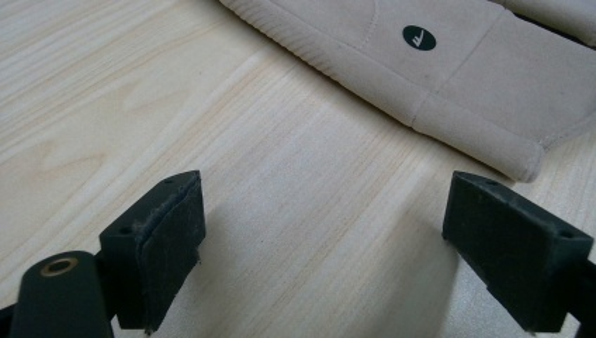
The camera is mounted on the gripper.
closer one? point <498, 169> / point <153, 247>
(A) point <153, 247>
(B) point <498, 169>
A
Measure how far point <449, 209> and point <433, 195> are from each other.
2.4 cm
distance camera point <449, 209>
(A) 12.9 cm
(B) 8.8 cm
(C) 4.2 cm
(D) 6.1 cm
B
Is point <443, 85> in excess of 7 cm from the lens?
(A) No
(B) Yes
B
